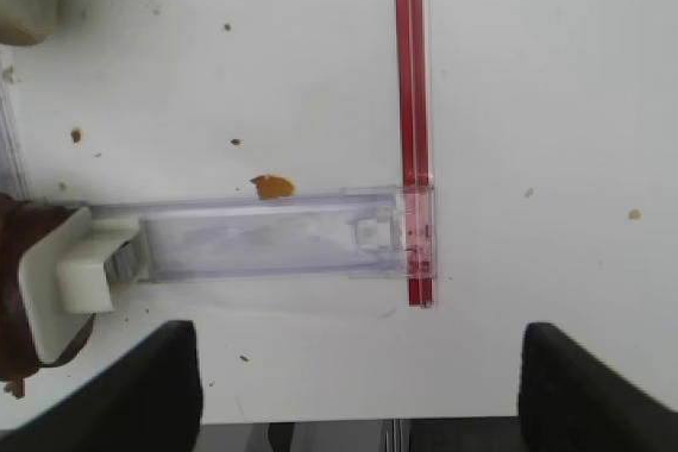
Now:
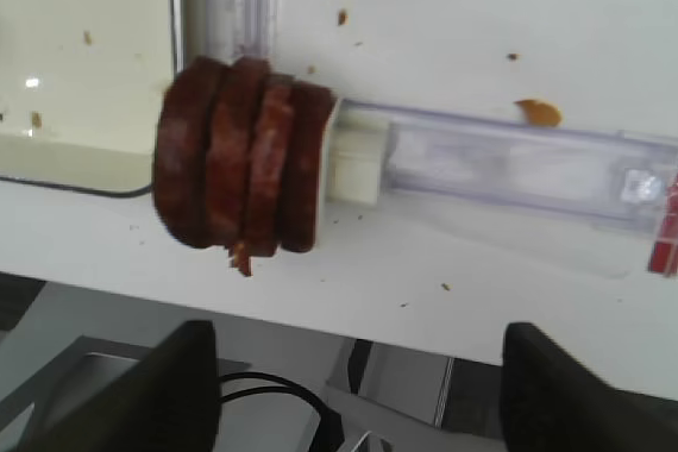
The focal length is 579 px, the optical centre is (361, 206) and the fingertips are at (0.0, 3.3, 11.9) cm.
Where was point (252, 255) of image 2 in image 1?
[21, 377]
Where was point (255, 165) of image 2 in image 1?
out of view
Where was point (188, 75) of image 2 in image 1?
out of view
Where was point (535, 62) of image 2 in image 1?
[255, 143]
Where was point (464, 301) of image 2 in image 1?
[265, 368]
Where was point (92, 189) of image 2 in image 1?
out of view
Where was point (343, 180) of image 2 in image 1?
[72, 291]
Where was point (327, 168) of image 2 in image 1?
[38, 287]
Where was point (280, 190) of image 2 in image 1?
out of view
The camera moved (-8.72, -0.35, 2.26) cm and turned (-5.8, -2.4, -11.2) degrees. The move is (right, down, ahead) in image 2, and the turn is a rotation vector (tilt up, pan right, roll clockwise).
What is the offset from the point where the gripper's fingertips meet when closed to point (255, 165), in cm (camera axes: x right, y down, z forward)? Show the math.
Match in image 1: out of view, so can't triangulate
Estimated depth: about 16.7 cm
Right of the camera = (x - centre x) * depth / focal length = (255 - 361) * 16.7 / 579 = -3.1 cm
Down from the camera = (y - centre y) * depth / focal length = (165 - 206) * 16.7 / 579 = -1.2 cm
Offset = (right, down, depth) - fingertips = (-3.1, -1.2, 16.7) - (0.0, 3.3, 11.9) = (-3.1, -4.5, 4.8) cm
If I closed now, would that point be between the fingertips? no
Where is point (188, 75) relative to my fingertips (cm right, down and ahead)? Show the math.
Match in image 1: out of view, so can't triangulate
Estimated depth: about 17.2 cm
Right of the camera = (x - centre x) * depth / focal length = (188 - 361) * 17.2 / 579 = -5.1 cm
Down from the camera = (y - centre y) * depth / focal length = (75 - 206) * 17.2 / 579 = -3.9 cm
Offset = (right, down, depth) - fingertips = (-5.1, -3.9, 17.2) - (0.0, 3.3, 11.9) = (-5.1, -7.2, 5.3) cm
If I closed now, would that point be between the fingertips? no
